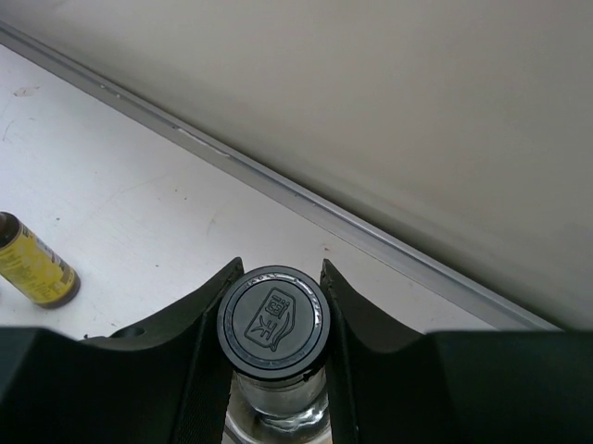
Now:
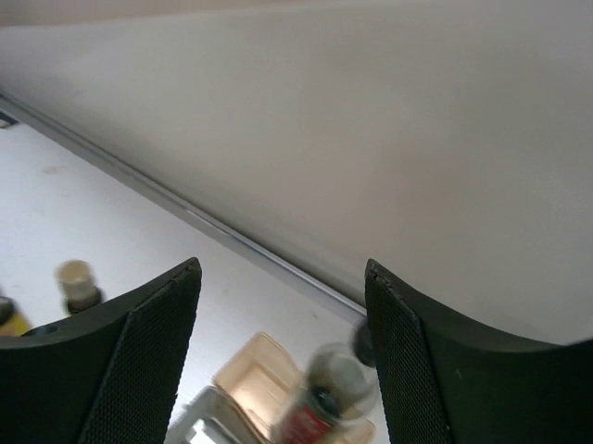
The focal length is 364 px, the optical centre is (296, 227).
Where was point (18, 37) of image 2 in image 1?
out of view
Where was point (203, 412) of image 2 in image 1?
hidden
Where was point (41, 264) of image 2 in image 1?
[1, 197]
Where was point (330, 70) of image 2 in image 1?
out of view
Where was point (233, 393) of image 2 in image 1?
hidden
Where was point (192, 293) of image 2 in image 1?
on the gripper
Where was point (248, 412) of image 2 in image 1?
hidden
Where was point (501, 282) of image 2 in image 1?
out of view
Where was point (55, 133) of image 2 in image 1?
[31, 52]
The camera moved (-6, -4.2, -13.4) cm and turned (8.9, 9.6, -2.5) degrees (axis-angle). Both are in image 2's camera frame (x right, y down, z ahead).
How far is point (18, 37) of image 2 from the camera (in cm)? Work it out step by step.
Match in image 1: out of view, so can't triangulate
Estimated depth ≈ 62.6 cm
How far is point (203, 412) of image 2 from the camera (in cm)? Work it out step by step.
Match in image 1: hidden, so can't triangulate
Estimated depth ≈ 38.3 cm
